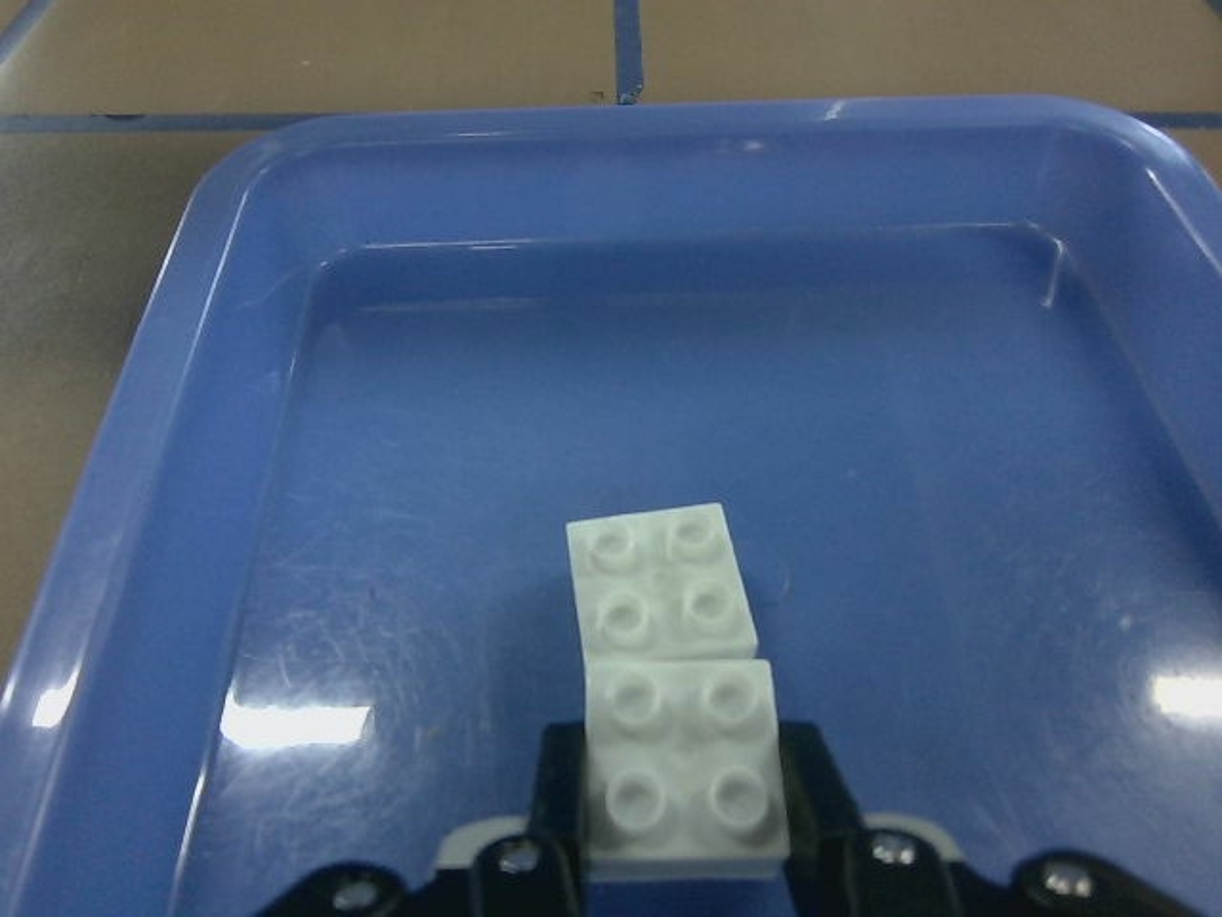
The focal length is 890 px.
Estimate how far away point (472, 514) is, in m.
0.204
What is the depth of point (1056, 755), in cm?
16.9
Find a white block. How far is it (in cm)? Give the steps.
Pixel: (659, 593)
Edge pixels: (576, 600), (739, 579)
Size in the image = sqrt((739 - 576)^2 + (600 - 579)^2) = 164 px
Real size: about 3.1 cm
Distance from the camera = focal length * real size / size in the image = 890 * 3.1 / 164 = 16.8 cm
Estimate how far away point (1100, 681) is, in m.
0.178
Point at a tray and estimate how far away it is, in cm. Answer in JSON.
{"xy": [913, 333], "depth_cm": 23.9}
